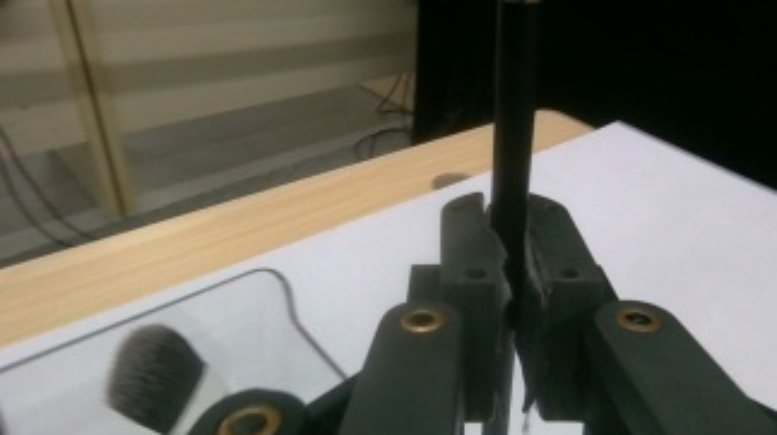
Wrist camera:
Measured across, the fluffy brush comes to 0.7in.
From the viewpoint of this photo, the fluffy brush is 4.5in away.
